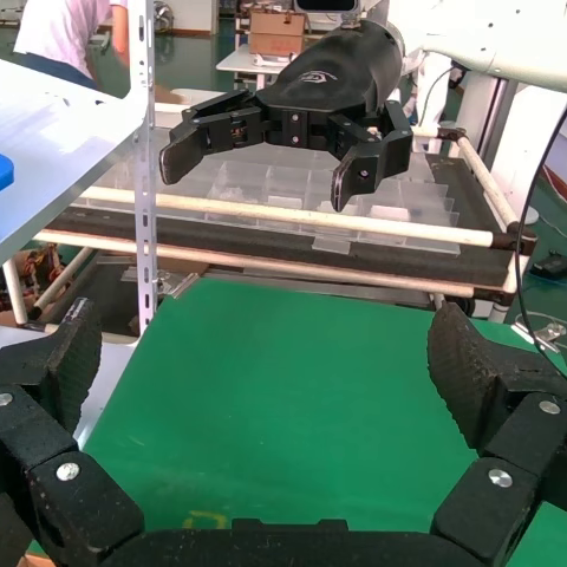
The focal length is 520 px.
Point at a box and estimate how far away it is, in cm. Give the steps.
Position in the image: (274, 26)
Opposite edges: (251, 32), (303, 35)
Apparent size = √((303 − 251)² + (35 − 32)²) = 52 px
True size ≈ 32.9 cm
Distance from the camera = focal length × true size ÷ apparent size = 520 × 32.9 ÷ 52 = 329.0 cm
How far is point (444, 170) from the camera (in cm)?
126.2
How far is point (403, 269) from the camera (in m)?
0.944
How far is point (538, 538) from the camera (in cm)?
48.1
